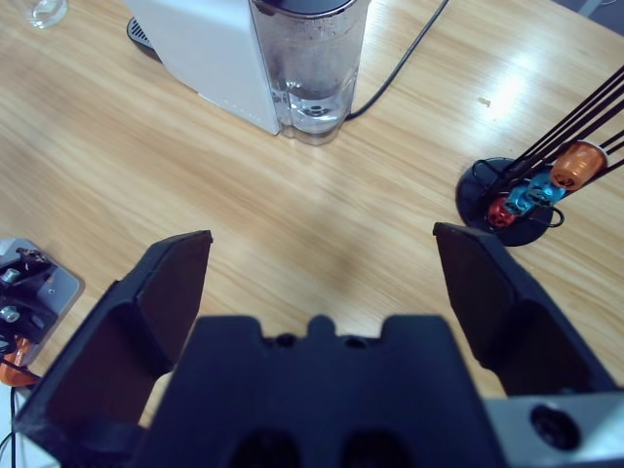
distance camera to the spot at pixel x=40, y=408 = 0.049 m
sensor-to-spot at pixel x=323, y=273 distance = 0.329 m
direct distance the spot at pixel x=218, y=181–the spot at pixel x=379, y=176 = 0.199 m
depth to the spot at pixel x=218, y=181 = 0.357 m
